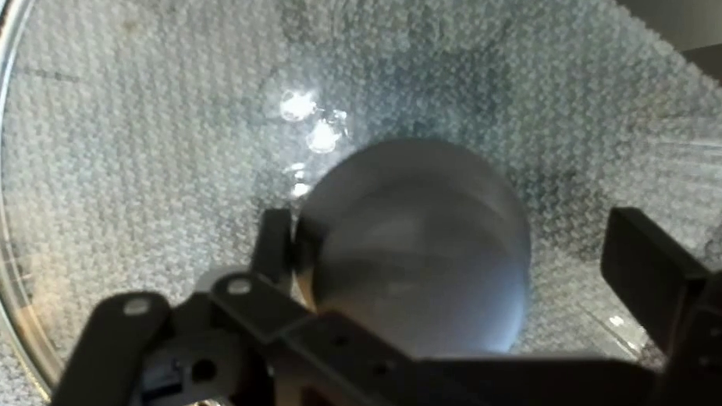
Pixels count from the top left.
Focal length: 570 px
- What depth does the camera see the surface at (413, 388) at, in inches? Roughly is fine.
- roughly 3 in
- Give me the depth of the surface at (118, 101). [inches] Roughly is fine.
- roughly 7 in
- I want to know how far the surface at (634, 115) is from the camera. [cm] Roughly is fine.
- roughly 18 cm
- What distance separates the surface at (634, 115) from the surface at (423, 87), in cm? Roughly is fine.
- roughly 7 cm
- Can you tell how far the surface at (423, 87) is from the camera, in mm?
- roughly 173 mm
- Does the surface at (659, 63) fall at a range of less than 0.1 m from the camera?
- no
